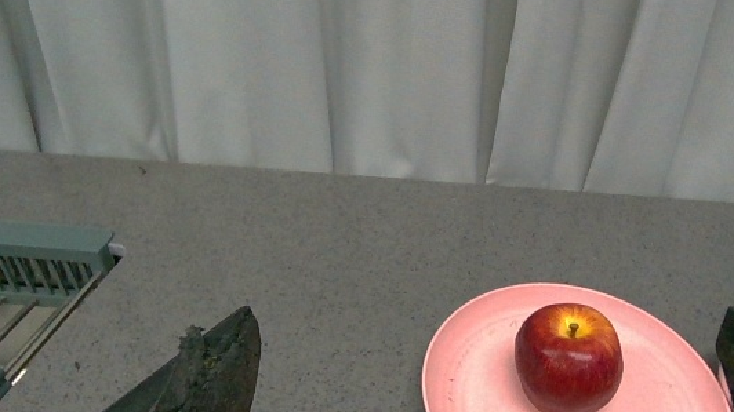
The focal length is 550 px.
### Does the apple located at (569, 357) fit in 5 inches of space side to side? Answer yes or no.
Yes.

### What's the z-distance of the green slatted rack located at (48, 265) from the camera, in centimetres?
58.3 centimetres.

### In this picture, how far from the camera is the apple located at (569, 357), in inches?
14.8 inches.

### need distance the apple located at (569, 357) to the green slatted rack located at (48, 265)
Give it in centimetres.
54.6 centimetres.

